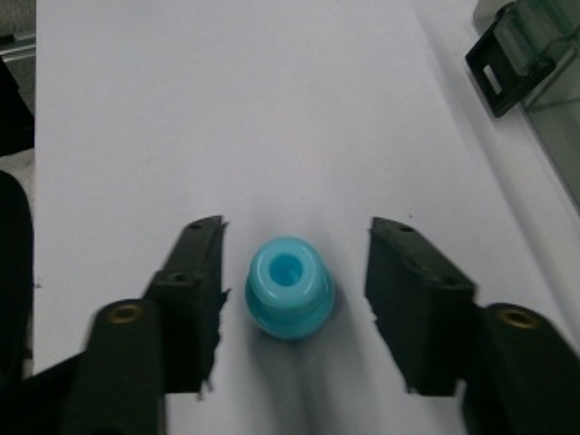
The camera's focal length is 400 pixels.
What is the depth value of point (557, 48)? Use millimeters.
about 121 mm
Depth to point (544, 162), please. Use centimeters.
about 14.4 cm
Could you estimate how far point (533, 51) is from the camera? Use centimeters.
about 12.5 cm
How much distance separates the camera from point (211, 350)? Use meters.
about 0.079 m
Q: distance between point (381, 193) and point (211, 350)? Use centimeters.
about 8.6 cm
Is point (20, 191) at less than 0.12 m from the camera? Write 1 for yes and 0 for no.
0
